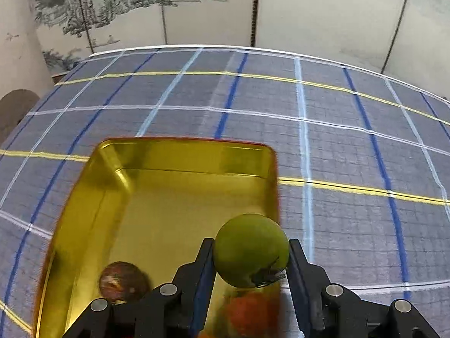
Q: Lowering the maximum range of a depth filter until one of the green fruit at pixel (252, 246) or the dark fruit at pixel (122, 283) is dropped, which goes first?
A: the dark fruit
Q: Of the dark fruit at pixel (122, 283) or the green fruit at pixel (252, 246), which would a right-moving sweep hit last?
A: the green fruit
Q: In a horizontally flipped copy of this photo, is the green fruit at pixel (252, 246) to the right or left of the dark fruit at pixel (122, 283)?
A: left
